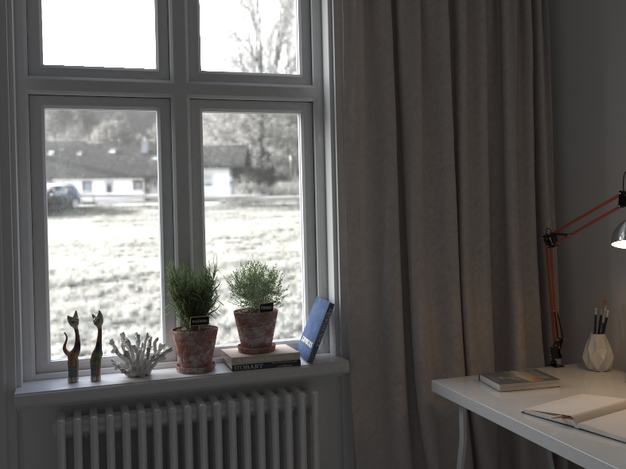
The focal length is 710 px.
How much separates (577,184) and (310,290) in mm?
1075

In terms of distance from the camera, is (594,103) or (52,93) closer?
(52,93)

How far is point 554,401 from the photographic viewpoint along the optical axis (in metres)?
2.03

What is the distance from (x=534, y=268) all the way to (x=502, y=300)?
0.55 feet

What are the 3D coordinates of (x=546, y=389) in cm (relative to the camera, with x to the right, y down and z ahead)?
(73, 48, 221)

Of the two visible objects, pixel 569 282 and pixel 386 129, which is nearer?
pixel 386 129

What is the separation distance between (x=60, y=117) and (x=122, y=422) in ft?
3.33

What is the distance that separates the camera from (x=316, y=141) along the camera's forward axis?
102 inches

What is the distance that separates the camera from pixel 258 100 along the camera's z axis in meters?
2.53

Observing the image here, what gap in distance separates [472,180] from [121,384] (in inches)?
55.6

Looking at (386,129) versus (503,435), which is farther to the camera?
(503,435)

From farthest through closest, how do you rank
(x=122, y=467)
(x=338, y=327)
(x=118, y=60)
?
(x=338, y=327)
(x=118, y=60)
(x=122, y=467)

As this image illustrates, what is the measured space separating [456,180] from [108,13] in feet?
4.49

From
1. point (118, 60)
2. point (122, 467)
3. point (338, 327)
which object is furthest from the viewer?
point (338, 327)

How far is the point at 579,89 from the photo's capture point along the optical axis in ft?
8.52

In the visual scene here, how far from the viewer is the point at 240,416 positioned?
2361 mm

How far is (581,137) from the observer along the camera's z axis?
260 centimetres

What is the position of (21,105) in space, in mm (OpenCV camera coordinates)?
(-938, -415, 2258)

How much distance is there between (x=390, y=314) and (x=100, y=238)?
1028 millimetres

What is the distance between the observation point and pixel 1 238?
7.12 feet

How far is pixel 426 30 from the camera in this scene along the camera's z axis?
2.52 metres

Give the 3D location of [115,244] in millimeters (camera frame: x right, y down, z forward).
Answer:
(-673, 33, 2416)

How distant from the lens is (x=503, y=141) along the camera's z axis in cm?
265
